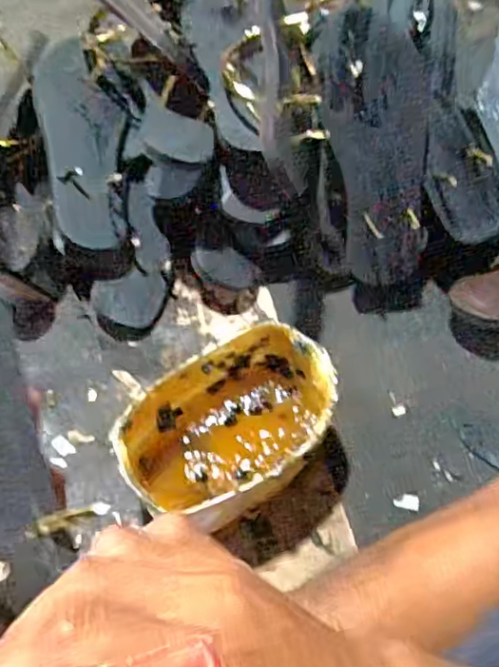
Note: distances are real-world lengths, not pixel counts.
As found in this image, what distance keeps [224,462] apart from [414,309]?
268 millimetres

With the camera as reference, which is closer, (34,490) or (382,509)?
(34,490)

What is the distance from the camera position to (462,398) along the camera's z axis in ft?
2.076

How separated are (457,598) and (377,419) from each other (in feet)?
0.828

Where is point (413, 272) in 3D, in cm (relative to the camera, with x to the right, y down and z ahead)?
(17.8, -6.5, 65.2)

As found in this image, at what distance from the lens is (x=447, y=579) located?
0.399 m

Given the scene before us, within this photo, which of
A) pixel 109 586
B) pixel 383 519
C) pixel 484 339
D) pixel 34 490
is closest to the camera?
pixel 109 586

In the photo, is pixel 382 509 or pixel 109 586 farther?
pixel 382 509

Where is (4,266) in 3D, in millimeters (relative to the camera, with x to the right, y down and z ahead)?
(-267, -72, 663)

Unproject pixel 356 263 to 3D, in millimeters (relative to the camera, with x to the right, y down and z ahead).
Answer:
(116, -76, 652)

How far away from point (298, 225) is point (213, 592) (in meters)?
0.508

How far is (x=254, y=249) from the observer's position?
67.7cm

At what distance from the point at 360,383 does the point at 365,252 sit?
0.141 metres

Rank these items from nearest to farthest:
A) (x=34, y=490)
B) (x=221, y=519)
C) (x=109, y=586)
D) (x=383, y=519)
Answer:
1. (x=109, y=586)
2. (x=34, y=490)
3. (x=221, y=519)
4. (x=383, y=519)

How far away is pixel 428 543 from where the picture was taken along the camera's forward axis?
0.418 meters

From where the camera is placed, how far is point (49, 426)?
2.022 ft

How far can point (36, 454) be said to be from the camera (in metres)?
0.279

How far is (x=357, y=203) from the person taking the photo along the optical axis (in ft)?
2.087

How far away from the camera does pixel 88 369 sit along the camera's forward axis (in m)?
0.654

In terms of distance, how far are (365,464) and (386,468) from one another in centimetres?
2.1

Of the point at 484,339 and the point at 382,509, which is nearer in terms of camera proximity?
the point at 382,509

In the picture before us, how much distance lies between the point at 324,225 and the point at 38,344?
1.094 feet

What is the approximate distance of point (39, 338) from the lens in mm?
652
